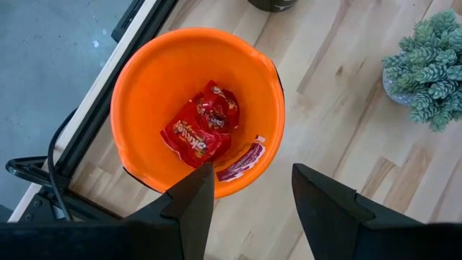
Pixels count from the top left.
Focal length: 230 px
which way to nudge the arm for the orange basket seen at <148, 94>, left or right Left
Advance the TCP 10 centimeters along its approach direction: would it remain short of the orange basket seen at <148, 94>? Yes
